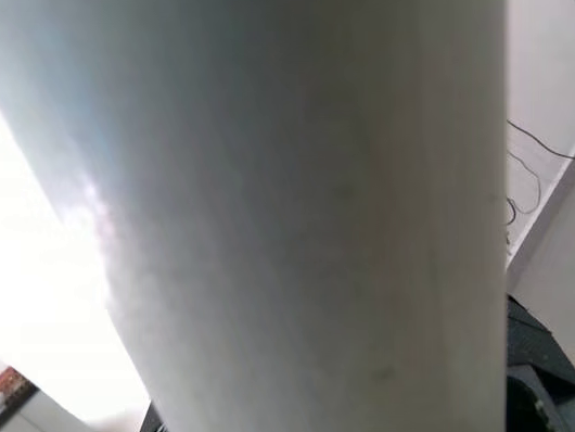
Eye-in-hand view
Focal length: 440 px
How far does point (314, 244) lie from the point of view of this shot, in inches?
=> Close to 1.9in.
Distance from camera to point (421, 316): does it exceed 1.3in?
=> Yes.
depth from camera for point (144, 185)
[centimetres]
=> 4.6cm from the camera.
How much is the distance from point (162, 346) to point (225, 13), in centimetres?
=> approx 3.8cm
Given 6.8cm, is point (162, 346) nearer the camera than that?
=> Yes.
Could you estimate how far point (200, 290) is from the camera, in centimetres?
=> Roughly 4.9cm.
